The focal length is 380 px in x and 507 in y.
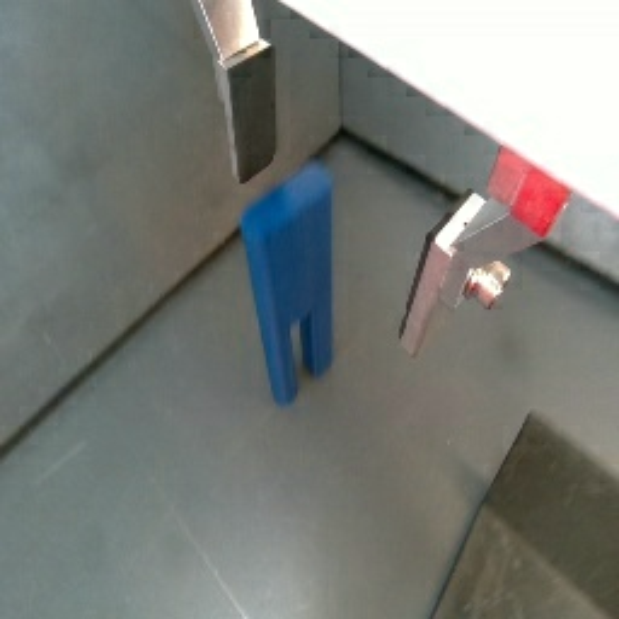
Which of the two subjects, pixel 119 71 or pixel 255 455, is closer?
pixel 255 455

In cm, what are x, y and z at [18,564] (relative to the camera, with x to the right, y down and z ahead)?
(-14.2, 9.4, 18.7)

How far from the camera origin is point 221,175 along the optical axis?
0.276m

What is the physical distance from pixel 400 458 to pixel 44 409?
0.674ft

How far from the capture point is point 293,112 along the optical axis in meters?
0.308

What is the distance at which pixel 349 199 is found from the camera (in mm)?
302

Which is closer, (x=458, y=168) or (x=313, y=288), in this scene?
(x=313, y=288)

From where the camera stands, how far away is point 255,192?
11.40 inches

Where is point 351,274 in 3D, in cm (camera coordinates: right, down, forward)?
(3.4, -2.0, 26.4)

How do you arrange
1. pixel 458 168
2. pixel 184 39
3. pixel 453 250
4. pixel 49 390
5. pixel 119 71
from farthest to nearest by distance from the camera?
pixel 458 168 > pixel 184 39 > pixel 119 71 > pixel 49 390 > pixel 453 250

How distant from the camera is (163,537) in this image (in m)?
0.189

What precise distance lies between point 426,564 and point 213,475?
0.111m

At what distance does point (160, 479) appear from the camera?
0.666 ft

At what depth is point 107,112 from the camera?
237 mm

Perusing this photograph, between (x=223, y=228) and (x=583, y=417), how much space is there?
240 millimetres

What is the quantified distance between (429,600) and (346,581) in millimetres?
37

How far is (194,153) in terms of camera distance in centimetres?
26.6

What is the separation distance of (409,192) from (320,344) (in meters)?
0.147

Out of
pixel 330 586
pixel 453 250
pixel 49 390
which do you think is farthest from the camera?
pixel 49 390

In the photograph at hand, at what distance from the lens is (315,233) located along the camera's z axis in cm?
16.1

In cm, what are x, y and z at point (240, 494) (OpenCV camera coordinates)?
(-3.2, 7.1, 19.7)

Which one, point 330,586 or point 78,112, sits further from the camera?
point 78,112

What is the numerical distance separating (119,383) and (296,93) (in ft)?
0.700
